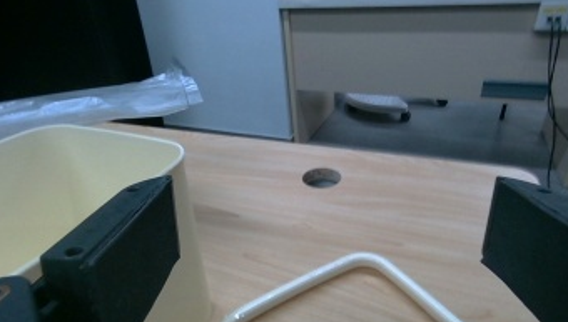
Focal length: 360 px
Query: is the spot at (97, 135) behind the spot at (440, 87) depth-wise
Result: No
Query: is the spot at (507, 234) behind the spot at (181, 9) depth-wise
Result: No
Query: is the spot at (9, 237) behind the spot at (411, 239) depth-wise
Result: No
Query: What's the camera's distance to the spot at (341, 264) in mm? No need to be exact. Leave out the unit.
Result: 308
